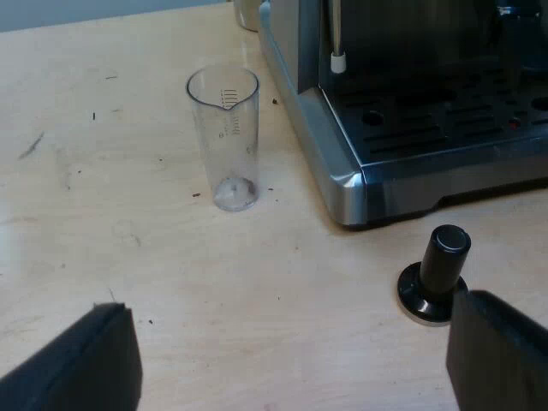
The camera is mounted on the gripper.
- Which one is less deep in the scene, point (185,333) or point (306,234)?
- Point (185,333)
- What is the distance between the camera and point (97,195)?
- 45.3 cm
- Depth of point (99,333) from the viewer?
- 9.8 cm
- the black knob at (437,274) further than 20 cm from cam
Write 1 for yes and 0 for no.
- 1
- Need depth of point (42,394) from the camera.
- 7.8 cm
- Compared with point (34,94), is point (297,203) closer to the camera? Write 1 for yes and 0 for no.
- 1
